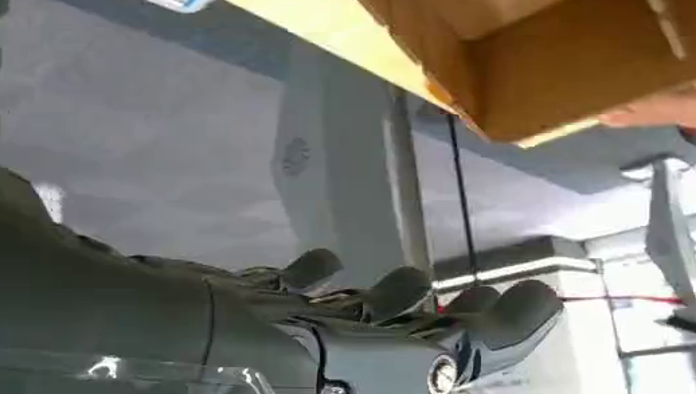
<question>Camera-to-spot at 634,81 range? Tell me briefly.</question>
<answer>The camera is 10.0 inches from the spot at 634,81.</answer>
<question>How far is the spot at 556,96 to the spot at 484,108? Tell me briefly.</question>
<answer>Somewhere around 1.6 inches.</answer>
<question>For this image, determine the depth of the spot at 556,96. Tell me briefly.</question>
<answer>It's roughly 10.9 inches from the lens.</answer>
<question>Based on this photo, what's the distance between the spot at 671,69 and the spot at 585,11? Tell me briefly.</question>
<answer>Around 2.2 inches.</answer>
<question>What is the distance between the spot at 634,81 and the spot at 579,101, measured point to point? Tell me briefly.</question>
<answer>That's roughly 1.0 inches.</answer>
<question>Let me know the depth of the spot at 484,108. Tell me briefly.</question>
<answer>I'd estimate 11.9 inches.</answer>
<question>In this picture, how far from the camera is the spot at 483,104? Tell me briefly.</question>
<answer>Close to 12.0 inches.</answer>
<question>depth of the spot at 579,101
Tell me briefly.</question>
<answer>10.6 inches from the camera.</answer>
